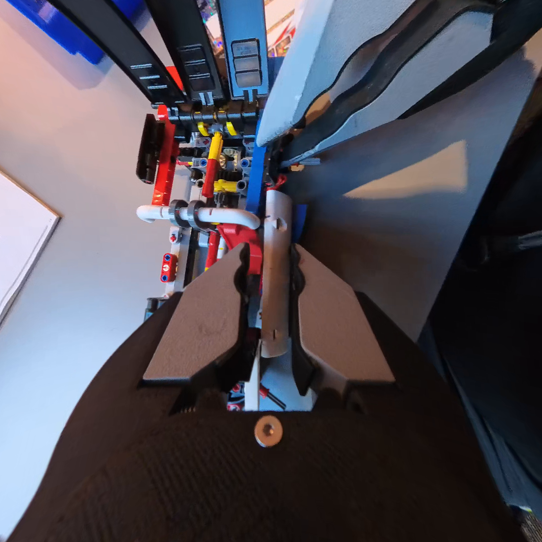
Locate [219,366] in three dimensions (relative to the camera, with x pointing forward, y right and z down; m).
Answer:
(0.068, -0.015, 0.028)

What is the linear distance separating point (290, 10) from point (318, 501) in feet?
0.99

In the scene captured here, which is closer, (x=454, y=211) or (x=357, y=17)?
(x=357, y=17)

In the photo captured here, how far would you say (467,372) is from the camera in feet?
0.68

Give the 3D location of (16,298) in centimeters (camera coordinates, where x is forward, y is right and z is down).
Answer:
(23.7, -26.0, 2.8)

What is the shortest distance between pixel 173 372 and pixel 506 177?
0.754 ft

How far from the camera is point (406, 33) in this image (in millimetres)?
99

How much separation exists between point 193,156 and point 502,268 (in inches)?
9.19

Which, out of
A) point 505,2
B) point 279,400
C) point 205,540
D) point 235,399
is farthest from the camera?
point 279,400

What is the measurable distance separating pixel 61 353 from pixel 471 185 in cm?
36.6

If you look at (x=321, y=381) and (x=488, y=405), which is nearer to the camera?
(x=321, y=381)

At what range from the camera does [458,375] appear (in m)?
0.22

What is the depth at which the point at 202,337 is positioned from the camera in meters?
0.08

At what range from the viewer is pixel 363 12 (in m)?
0.08

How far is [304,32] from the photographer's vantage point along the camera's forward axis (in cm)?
9.0

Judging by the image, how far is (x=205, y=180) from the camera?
5.75 inches

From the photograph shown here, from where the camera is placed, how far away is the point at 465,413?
0.805 ft

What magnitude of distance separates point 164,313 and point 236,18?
13.9 cm

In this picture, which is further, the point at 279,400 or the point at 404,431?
the point at 279,400

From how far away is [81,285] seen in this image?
221 mm

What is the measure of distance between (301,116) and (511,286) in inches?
7.23

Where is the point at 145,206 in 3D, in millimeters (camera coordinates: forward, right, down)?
(140, -76, -39)

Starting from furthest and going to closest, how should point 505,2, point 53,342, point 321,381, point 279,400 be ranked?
1. point 53,342
2. point 279,400
3. point 505,2
4. point 321,381
